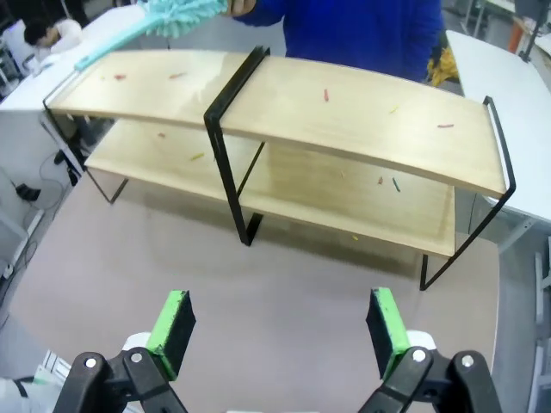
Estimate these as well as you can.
Question: i need the depth for the surface at (396, 337)
Give it in centimeters. No need to be exact. Write numbers in words.
Answer: ten centimetres

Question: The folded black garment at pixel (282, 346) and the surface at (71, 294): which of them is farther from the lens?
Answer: folded black garment not found

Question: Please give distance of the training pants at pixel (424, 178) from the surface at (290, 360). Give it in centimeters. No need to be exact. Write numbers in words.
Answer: not found

Question: Am I right that the surface at (442, 281) is closer to the camera than the surface at (469, 366), or not? Write 1 for yes and 0 for no.
Answer: 0

Question: Please compare the surface at (66, 149) and the duster at pixel (164, 19) and say which is nearer to the camera.
Answer: the duster at pixel (164, 19)

